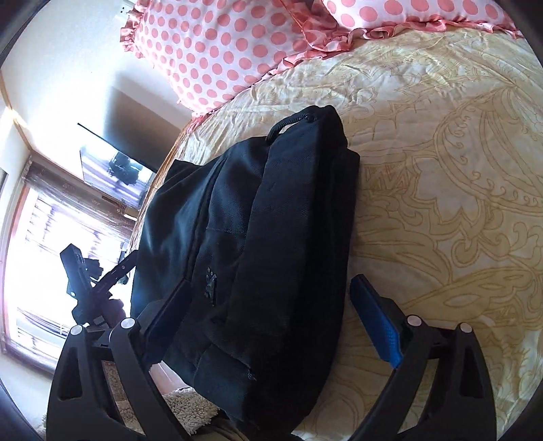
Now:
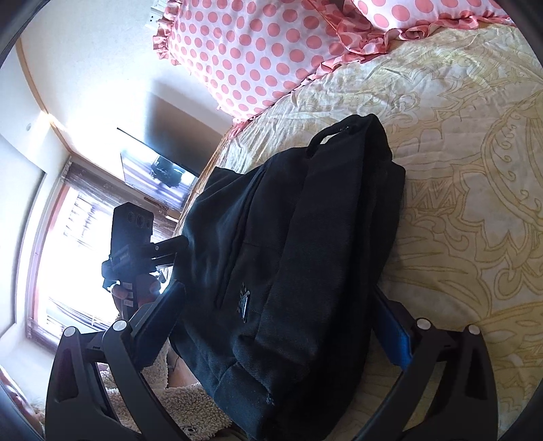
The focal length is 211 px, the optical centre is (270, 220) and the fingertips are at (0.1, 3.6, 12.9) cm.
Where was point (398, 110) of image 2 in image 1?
[355, 103]
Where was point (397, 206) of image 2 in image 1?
[353, 188]
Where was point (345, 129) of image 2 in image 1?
[304, 118]
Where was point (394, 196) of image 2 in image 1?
[350, 179]
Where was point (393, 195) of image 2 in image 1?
[349, 178]
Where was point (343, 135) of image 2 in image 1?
[302, 123]
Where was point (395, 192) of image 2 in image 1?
[351, 176]
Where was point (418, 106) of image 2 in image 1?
[374, 99]
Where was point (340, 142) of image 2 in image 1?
[299, 131]
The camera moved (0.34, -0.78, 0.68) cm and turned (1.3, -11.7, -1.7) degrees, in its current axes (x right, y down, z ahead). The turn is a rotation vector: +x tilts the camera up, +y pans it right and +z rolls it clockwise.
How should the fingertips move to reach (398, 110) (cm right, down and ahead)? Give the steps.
Match in image 1: (355, 103)
Lens distortion: too large to triangulate
Depth by eye ≈ 14.5 cm
Right of the camera ≈ 11.6 cm
Down from the camera ≈ -10.0 cm
From the fingertips = (right, down, depth) − fingertips = (11.6, -10.0, 14.5) − (0.1, 3.6, 12.9) = (11.5, -13.6, 1.6) cm
Is that point where the fingertips would close? no
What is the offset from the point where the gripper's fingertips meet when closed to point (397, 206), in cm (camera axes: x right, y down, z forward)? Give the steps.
Match in image 1: (353, 188)
Lens distortion: large, but it mostly cancels out here
Corrected for the turn = (353, 188) rotated by (-1.3, 11.7, 1.7) degrees = (409, 193)
Shift in y = 193 − 206 = -13 px
Pixels from centre = 193 − 220 = -27 px
Depth = (focal length × move down − pixels from centre × move ahead) / shift = (211 × (-0.78) − (-27) × 0.68) / (-13) = (-164.58 − (-18.36)) / (-13) = -146.22 / (-13) = 11.2 cm
Right of the camera ≈ 7.8 cm
Down from the camera ≈ -0.9 cm
From the fingertips = (right, down, depth) − fingertips = (7.8, -0.9, 11.2) − (0.1, 3.6, 12.9) = (7.7, -4.5, -1.7) cm
Is that point where the fingertips would close? no
